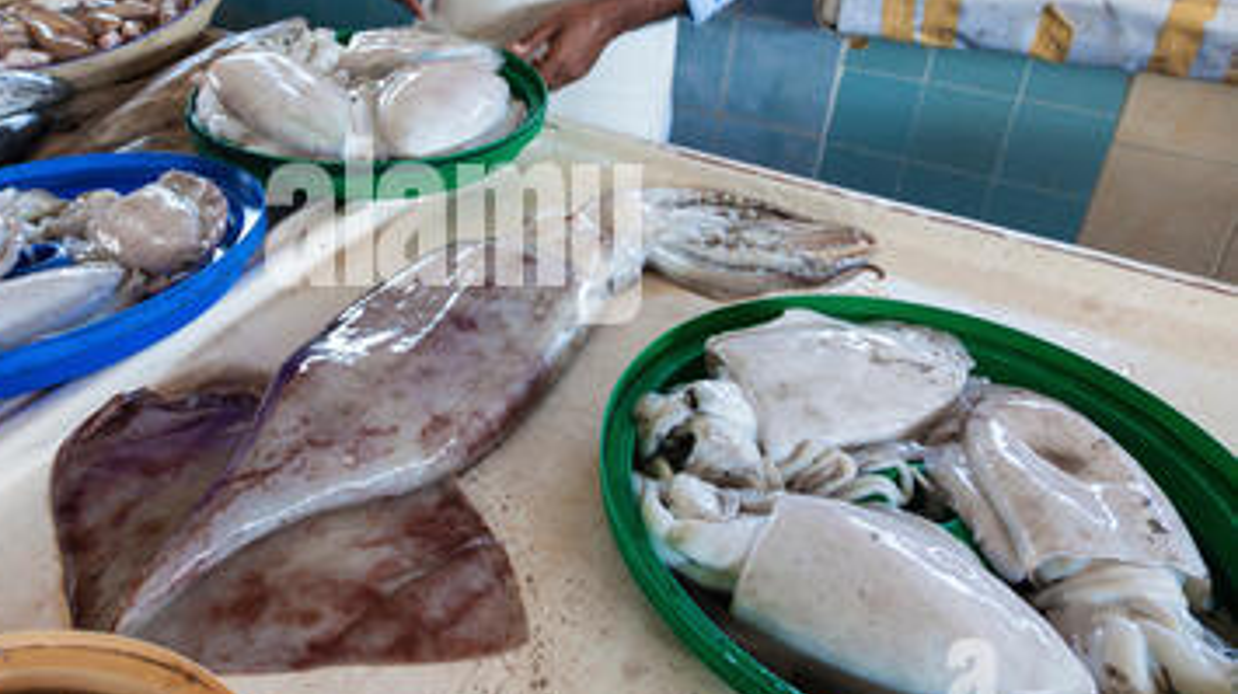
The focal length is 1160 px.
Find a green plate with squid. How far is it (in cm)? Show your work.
Location: (395, 169)
Edges: (204, 155), (538, 134)
Span in pixels = √((538 − 204)² + (155 − 134)²) = 335 px
True span ≈ 36.3 cm
Depth = focal length × true span ÷ span in pixels = 1160 × 36.3 ÷ 335 = 125.7 cm
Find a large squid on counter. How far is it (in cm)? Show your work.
Location: (374, 451)
Edges: (81, 625), (842, 228)
Span in pixels = √((842 − 81)² + (625 − 228)²) = 858 px
True span ≈ 68.4 cm
Depth = focal length × true span ÷ span in pixels = 1160 × 68.4 ÷ 858 = 92.5 cm
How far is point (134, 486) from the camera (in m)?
0.93
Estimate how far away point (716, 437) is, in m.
0.88
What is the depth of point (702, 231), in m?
1.20
